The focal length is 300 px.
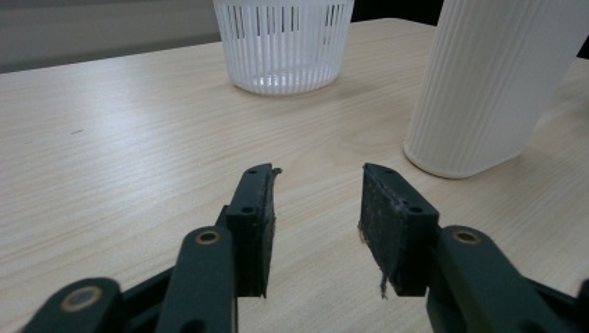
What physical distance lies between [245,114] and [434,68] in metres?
0.163

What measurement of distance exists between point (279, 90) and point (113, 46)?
4.694 ft

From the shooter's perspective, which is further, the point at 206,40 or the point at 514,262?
the point at 206,40

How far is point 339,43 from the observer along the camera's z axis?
30.1 centimetres

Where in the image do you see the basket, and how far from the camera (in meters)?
(282, 42), 0.272 meters

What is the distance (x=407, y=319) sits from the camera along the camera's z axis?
127 millimetres

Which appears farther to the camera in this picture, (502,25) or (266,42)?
(266,42)

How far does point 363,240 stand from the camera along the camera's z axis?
0.161 metres

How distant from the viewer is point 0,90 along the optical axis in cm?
31.9

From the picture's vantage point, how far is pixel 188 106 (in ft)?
0.964

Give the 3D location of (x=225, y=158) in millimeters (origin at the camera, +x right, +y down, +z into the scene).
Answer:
(-51, -6, 223)

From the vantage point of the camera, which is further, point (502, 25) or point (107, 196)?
point (107, 196)

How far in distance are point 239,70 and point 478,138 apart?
0.722 ft

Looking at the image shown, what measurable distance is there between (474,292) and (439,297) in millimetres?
19

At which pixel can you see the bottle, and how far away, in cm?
[489,83], 17.1 cm

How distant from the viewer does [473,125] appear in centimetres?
18.5

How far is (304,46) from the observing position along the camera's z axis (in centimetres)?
28.2

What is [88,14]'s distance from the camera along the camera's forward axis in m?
1.266

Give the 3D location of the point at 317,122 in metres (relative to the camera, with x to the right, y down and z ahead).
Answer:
(0.020, -0.039, 0.269)
